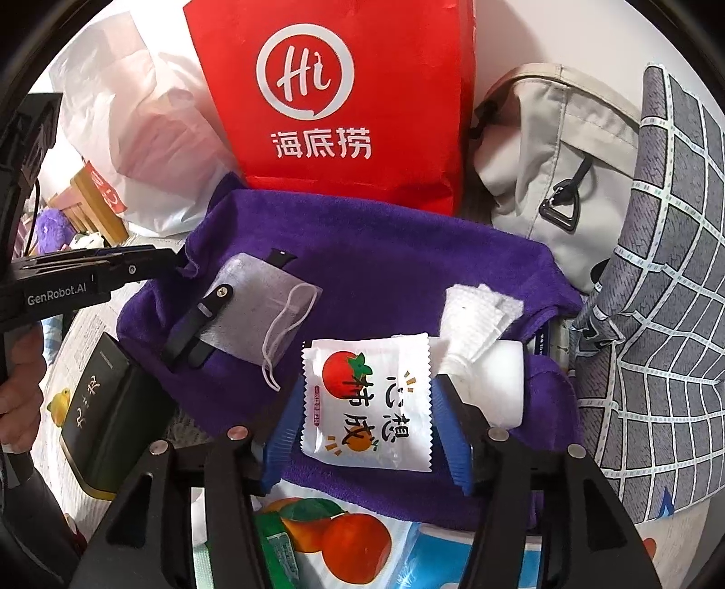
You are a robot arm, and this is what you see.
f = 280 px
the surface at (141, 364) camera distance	0.158 m
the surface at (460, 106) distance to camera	0.146 m
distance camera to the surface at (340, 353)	0.127 m
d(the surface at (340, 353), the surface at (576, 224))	0.193 m
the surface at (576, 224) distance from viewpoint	0.161 m
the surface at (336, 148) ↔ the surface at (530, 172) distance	0.157 m
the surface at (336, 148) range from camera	0.201 m
